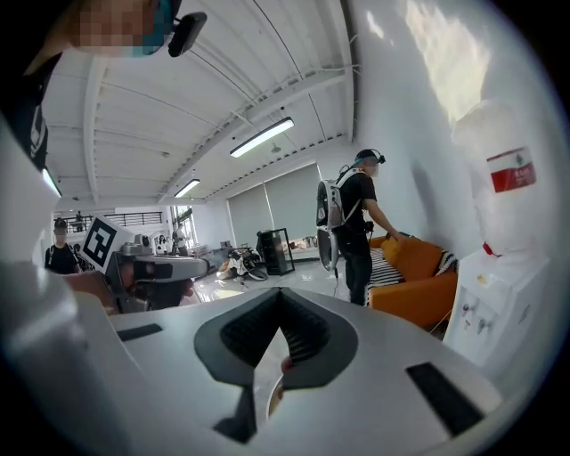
Question: In this image, is the surface at (245, 134) over 4 feet away from the camera?
1. No
2. Yes
Answer: 2

Question: Please report the distance between the lens and the surface at (197, 157).
1. 13.2 feet
2. 7.1 feet
3. 2.1 feet
4. 3.9 feet
Answer: 2

Question: Please report the distance between the lens and the surface at (201, 134).
1. 18.1 feet
2. 3.4 feet
3. 10.3 feet
4. 5.9 feet
Answer: 4

Question: Find the distance between the surface at (161, 222) and the camera.
1. 24.4 feet
2. 15.2 feet
Answer: 2

